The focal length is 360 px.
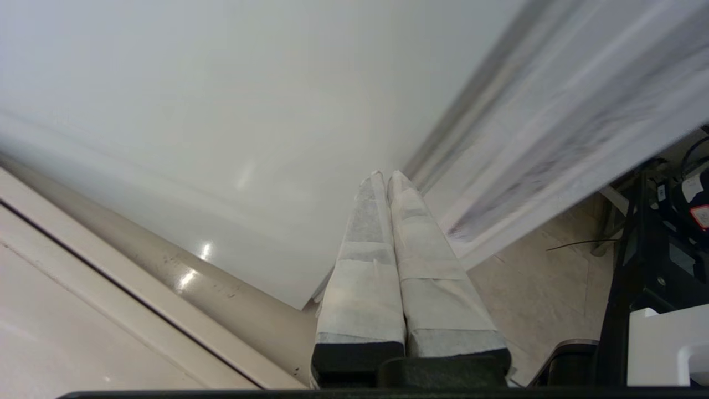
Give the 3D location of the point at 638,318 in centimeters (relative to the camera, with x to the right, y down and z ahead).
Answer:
(33.4, 13.3, 41.6)

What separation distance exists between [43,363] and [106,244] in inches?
3.27

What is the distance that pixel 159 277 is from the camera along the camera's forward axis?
276 millimetres

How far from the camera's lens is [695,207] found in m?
0.52

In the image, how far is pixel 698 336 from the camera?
35.3 centimetres

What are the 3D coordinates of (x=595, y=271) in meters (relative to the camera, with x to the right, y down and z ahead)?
(1.116, 0.308, 1.640)

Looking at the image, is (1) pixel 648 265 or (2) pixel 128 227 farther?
(1) pixel 648 265

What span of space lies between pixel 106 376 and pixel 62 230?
107 millimetres

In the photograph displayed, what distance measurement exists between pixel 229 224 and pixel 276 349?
104mm

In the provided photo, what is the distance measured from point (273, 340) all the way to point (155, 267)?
10.8 centimetres

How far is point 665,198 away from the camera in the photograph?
0.54 m

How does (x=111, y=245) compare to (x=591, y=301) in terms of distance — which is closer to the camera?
(x=111, y=245)

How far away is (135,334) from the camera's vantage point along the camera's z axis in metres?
0.24

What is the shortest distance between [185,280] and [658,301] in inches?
21.18

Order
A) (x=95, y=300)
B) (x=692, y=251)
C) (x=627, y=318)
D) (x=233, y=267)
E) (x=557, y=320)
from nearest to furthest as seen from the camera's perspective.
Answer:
(x=95, y=300), (x=233, y=267), (x=627, y=318), (x=692, y=251), (x=557, y=320)

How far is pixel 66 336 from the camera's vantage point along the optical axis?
0.791 feet

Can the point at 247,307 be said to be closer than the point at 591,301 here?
Yes

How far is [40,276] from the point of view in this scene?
0.826 feet

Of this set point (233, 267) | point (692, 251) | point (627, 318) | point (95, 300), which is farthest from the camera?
point (692, 251)

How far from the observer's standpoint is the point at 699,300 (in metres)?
0.47

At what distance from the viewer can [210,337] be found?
24.8cm

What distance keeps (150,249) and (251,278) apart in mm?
83

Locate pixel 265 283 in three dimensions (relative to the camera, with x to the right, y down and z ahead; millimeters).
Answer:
(-71, 63, 288)
